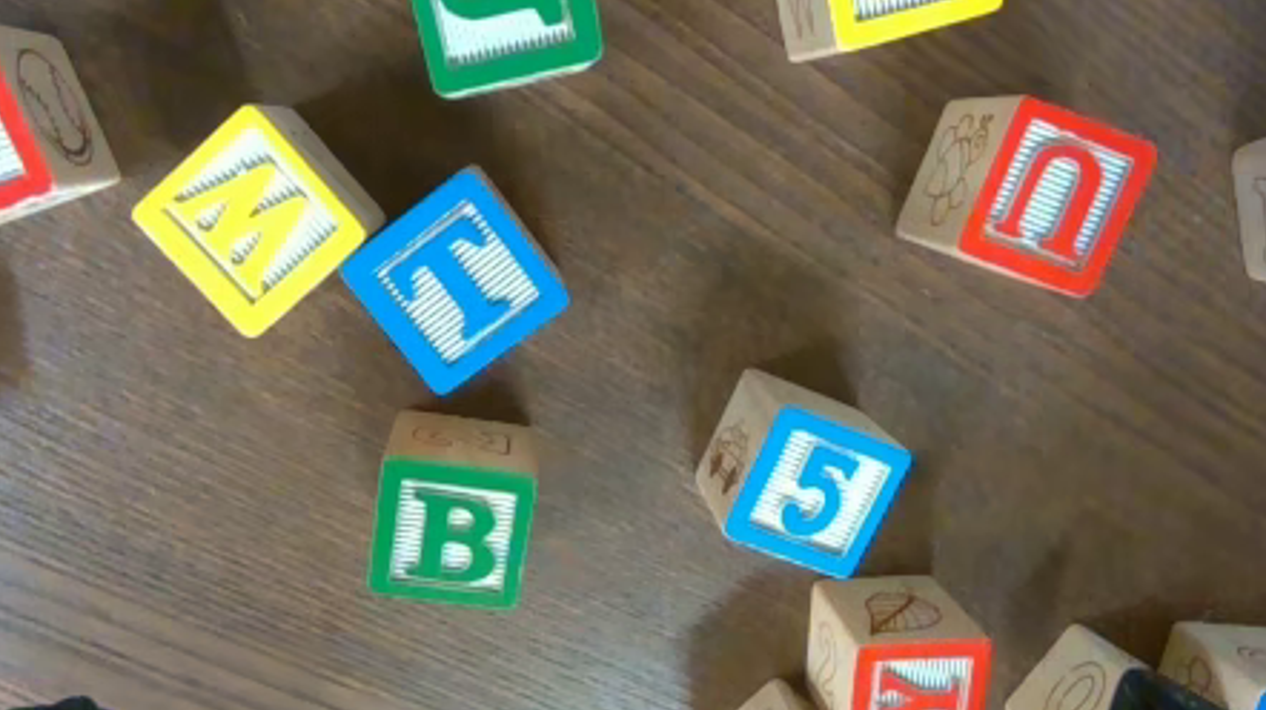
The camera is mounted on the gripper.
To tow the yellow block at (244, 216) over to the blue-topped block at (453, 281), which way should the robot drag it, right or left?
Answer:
right
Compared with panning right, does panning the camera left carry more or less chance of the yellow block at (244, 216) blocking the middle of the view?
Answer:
more
